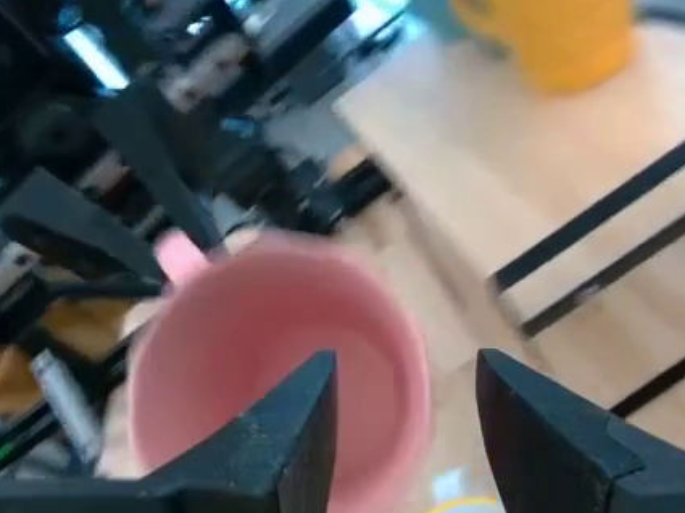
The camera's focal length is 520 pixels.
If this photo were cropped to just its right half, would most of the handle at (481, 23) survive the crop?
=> yes
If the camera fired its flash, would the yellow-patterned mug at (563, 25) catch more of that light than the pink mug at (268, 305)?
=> no
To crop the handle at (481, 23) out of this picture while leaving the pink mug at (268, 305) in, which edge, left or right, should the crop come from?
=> right
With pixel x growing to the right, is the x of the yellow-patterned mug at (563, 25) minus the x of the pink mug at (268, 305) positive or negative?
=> positive
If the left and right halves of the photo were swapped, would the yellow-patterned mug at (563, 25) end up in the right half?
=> no
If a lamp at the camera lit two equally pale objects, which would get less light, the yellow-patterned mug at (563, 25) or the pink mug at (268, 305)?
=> the yellow-patterned mug
